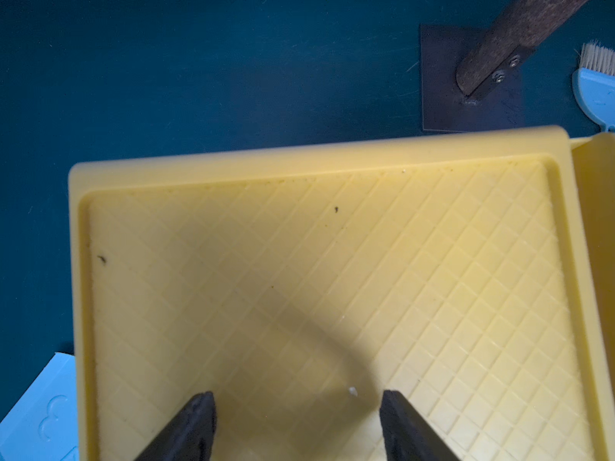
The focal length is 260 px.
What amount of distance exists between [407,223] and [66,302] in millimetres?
380

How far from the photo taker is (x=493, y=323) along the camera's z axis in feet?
0.340

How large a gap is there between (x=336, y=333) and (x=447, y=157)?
79 mm

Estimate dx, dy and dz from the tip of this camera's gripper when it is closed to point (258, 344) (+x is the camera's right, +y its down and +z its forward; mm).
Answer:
(-16, -12, 4)

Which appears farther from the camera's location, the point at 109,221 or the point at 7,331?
the point at 7,331

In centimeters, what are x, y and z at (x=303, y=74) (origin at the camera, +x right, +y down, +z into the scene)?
(-0.5, -18.9, 34.0)

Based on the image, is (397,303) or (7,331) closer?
(397,303)

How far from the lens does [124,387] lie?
0.303 ft

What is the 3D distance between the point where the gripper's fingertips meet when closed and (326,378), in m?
0.010

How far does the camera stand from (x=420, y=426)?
0.230 feet

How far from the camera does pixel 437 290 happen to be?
0.104 m

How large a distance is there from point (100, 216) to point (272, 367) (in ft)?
0.284

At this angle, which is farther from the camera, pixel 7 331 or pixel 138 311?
pixel 7 331

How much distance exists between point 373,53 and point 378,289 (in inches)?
13.84

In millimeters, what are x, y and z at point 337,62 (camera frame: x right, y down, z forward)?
(39, -205, 346)

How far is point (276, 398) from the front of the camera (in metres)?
0.095

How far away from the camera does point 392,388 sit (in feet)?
0.316

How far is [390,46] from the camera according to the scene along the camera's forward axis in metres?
0.354

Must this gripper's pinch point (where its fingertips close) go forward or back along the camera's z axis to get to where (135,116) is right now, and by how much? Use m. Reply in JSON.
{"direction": "forward", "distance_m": 0.224}

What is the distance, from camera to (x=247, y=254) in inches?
3.96

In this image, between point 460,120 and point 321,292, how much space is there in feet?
1.170

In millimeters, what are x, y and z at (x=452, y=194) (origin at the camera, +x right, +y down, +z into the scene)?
(59, -14, 108)

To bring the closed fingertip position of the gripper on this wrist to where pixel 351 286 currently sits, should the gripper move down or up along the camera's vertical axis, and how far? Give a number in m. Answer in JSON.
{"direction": "up", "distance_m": 0.032}

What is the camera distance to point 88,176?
0.098 metres

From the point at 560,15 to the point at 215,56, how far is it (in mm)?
360
